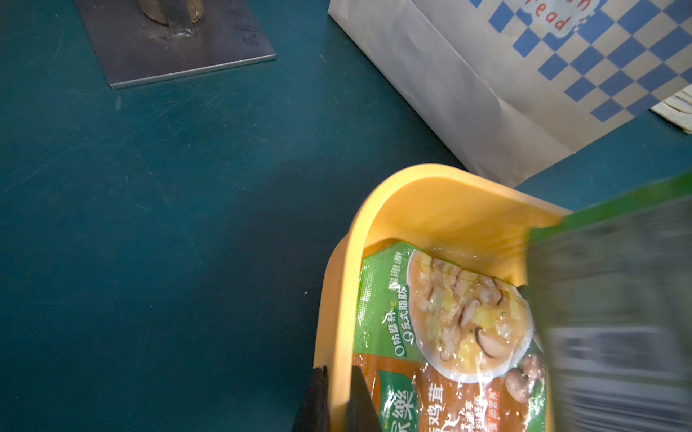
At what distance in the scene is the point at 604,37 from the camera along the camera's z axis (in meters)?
0.14

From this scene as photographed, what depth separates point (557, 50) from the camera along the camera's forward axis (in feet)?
0.51

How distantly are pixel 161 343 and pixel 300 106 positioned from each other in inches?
8.02

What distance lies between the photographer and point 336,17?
0.26 m

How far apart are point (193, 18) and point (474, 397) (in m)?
0.34

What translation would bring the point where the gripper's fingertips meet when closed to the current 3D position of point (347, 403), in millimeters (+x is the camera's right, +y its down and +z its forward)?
(1, -2, -22)

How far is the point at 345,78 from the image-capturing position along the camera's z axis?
0.809 feet

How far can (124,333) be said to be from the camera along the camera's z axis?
0.492 feet

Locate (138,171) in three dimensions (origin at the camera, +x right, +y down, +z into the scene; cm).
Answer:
(-14.9, -4.1, 17.7)

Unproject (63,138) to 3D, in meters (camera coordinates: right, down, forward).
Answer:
(-0.197, -0.062, 0.171)

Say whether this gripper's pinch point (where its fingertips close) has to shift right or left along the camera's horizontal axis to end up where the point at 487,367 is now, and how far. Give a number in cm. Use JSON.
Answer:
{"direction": "right", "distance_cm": 8.2}

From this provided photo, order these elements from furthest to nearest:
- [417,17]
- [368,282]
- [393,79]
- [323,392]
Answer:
[393,79], [417,17], [368,282], [323,392]

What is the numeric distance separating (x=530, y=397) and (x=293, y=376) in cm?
14.1

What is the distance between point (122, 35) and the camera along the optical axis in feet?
0.65

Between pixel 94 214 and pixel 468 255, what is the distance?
0.26m

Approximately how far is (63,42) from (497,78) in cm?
33.7

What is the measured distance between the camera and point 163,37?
0.673ft

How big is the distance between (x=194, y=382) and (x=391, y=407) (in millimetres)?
122

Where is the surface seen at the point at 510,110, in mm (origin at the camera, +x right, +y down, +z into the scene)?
(135, -90, 193)

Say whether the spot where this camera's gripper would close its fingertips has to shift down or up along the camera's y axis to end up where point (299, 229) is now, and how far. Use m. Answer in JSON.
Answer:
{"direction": "up", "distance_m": 0.052}

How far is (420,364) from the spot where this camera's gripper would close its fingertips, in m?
0.06

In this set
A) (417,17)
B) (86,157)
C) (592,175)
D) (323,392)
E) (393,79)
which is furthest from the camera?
(592,175)

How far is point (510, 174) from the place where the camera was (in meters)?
0.23

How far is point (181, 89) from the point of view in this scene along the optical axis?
20.1cm

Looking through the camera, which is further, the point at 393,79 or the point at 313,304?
the point at 393,79

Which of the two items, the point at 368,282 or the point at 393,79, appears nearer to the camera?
the point at 368,282
